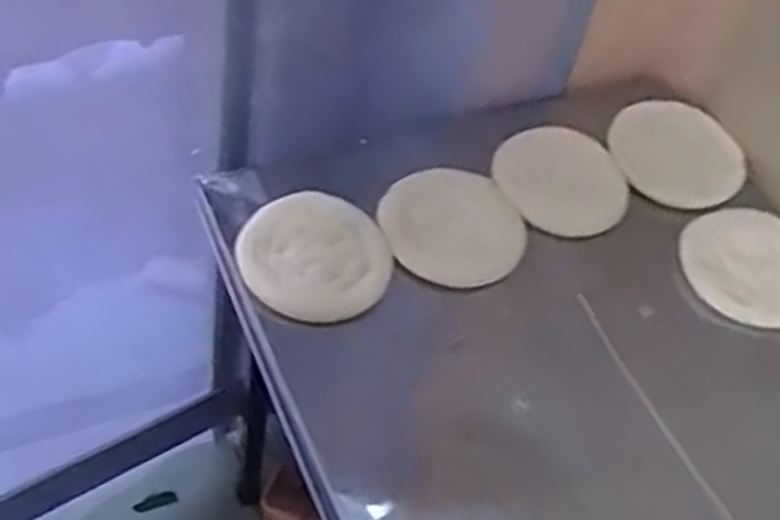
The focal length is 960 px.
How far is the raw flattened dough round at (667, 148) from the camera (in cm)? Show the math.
Edges: (608, 149), (742, 150)
Actual size ≈ 15.6 cm
Size in pixels = √((742 − 608)² + (150 − 149)²) = 134 px
Distance from the camera = focal length × actual size ÷ size in pixels = 960 × 15.6 ÷ 134 = 111.8 cm
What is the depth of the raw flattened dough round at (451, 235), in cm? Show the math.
Edges: (380, 226), (526, 227)
Actual size ≈ 15.7 cm
Size in pixels = √((526 − 380)² + (227 − 226)²) = 146 px
Distance from the camera = focal length × actual size ÷ size in pixels = 960 × 15.7 ÷ 146 = 103.2 cm
